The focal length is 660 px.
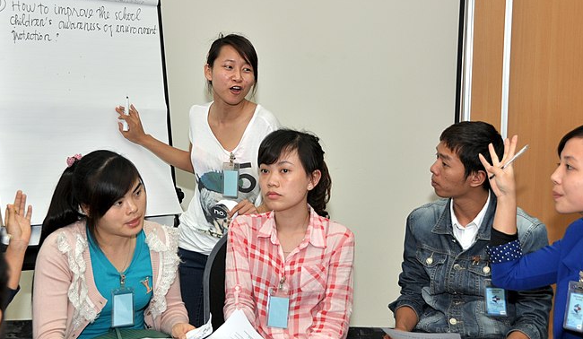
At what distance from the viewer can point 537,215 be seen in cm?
304

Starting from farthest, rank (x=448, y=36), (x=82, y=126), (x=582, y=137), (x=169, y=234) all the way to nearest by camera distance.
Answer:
(x=448, y=36) → (x=82, y=126) → (x=169, y=234) → (x=582, y=137)

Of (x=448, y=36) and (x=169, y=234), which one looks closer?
(x=169, y=234)

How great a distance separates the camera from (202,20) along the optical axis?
4.04m

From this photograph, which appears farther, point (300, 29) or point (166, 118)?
point (300, 29)

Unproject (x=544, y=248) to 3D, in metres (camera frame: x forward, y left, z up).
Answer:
(2.19, -0.84, -0.26)

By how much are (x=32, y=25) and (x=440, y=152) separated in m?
1.85

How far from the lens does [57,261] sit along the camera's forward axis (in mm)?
2112

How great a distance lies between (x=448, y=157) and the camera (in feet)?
8.20

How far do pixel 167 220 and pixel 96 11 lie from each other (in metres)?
1.04

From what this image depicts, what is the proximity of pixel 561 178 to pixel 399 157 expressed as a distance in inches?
81.7

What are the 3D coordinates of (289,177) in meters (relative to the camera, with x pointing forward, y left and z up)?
(2.39, 0.01, -0.03)

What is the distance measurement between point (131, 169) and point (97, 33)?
1.13 m

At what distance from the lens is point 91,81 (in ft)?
10.0

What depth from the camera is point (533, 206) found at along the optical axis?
306 centimetres

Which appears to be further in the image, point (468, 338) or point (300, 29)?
point (300, 29)

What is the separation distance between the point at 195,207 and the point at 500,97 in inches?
61.7

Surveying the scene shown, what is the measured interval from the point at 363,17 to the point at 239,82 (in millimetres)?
1478

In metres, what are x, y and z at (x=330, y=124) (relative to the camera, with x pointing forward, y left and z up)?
(4.07, -0.24, 0.28)

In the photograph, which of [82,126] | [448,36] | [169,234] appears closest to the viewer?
[169,234]

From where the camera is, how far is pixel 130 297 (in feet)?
7.22

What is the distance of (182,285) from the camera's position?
278 cm

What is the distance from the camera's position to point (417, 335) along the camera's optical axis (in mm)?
2036
